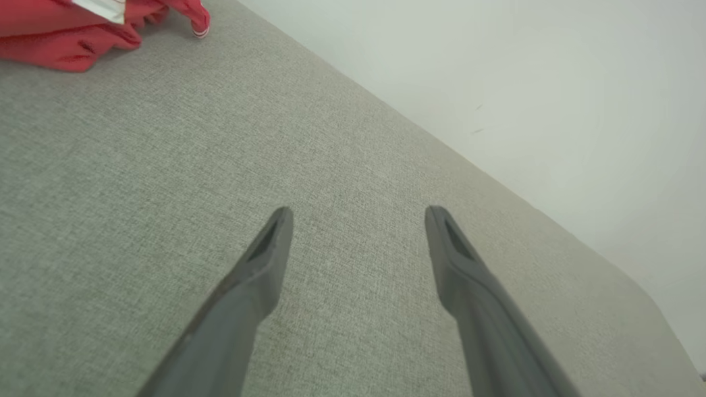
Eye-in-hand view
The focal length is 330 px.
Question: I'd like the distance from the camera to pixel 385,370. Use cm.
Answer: Its depth is about 18.2 cm.

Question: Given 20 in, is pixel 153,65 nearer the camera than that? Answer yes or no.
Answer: yes

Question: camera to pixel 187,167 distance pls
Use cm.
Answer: Somewhere near 19.2 cm.

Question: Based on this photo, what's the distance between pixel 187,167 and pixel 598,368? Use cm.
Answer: Around 38.8 cm.

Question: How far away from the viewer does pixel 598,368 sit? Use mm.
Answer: The camera is 295 mm from pixel 598,368.

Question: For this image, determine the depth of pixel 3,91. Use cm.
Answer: I'd estimate 16.2 cm.

